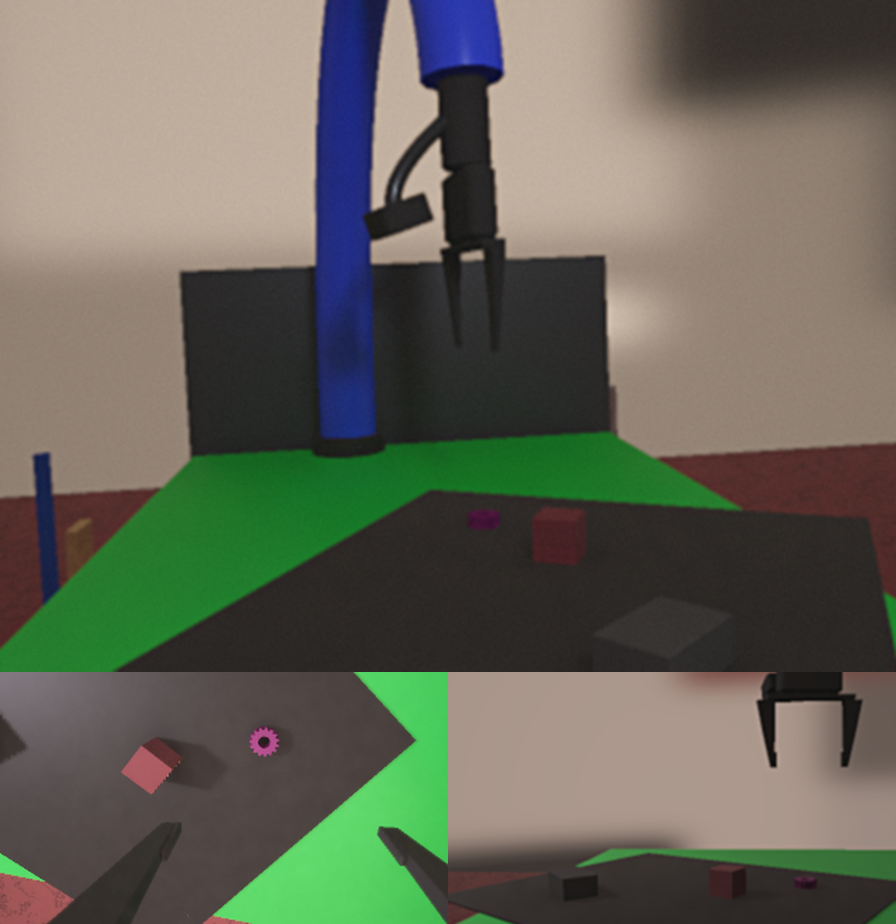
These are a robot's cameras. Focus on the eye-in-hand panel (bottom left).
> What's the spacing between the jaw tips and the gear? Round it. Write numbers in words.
Thirteen centimetres.
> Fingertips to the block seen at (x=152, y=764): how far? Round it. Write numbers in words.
Fifteen centimetres.
